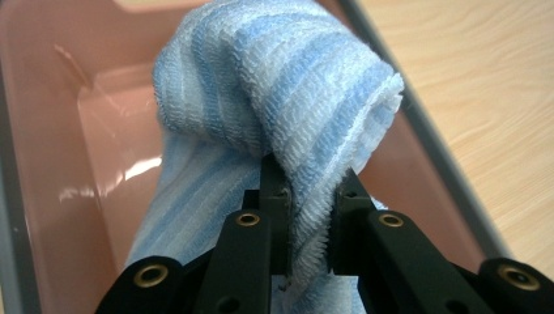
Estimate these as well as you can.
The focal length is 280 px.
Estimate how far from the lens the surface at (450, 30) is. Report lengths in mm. About 345 millimetres
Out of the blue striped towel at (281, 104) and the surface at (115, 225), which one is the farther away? The surface at (115, 225)
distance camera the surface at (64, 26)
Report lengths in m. About 0.167 metres
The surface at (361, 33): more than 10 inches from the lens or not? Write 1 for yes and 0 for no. 0
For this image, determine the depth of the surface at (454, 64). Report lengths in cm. About 32.3 centimetres
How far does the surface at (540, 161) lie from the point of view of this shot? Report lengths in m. About 0.297 metres
